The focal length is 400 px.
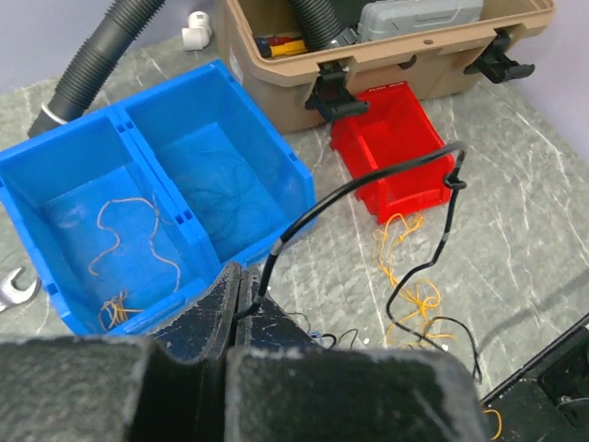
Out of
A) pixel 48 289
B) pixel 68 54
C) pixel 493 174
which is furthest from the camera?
pixel 493 174

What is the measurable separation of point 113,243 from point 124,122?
155 mm

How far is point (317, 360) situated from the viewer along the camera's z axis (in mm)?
33

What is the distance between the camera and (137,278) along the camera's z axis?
0.485 m

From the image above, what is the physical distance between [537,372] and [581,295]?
0.145m

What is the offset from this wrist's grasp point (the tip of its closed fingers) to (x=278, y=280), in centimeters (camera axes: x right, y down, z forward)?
(-0.3, 6.0, 37.8)

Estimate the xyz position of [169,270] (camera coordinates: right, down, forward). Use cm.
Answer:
(-16.0, 6.3, 49.6)

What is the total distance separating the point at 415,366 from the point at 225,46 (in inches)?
24.06

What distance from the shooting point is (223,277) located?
123mm

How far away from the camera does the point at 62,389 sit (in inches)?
1.17

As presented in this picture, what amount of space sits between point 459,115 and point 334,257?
1.168ft

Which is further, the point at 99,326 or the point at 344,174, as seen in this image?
the point at 344,174

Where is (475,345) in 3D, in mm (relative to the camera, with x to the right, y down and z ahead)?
(238, 166, 545)

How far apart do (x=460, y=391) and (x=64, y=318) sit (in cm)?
40.4

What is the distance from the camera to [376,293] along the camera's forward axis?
1.793 ft

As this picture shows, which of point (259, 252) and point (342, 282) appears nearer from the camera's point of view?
point (259, 252)

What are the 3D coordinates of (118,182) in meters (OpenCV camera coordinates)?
(-0.244, -0.053, 0.530)

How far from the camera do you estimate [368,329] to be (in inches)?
20.67

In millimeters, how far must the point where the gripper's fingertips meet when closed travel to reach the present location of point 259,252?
334

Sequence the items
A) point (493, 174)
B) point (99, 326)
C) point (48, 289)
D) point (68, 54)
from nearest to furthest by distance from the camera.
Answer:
point (48, 289) < point (99, 326) < point (68, 54) < point (493, 174)

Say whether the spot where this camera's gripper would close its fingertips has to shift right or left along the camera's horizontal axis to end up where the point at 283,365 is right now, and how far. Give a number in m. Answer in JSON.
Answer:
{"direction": "right", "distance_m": 0.018}

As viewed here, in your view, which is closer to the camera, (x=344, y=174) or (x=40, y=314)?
(x=40, y=314)

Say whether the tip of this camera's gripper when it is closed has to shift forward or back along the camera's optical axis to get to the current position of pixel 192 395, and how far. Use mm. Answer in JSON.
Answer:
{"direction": "back", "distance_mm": 101}

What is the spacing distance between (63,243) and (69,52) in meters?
0.297

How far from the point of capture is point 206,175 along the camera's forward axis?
1.844 ft

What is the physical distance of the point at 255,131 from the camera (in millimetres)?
507

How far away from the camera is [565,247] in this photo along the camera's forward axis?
25.09 inches
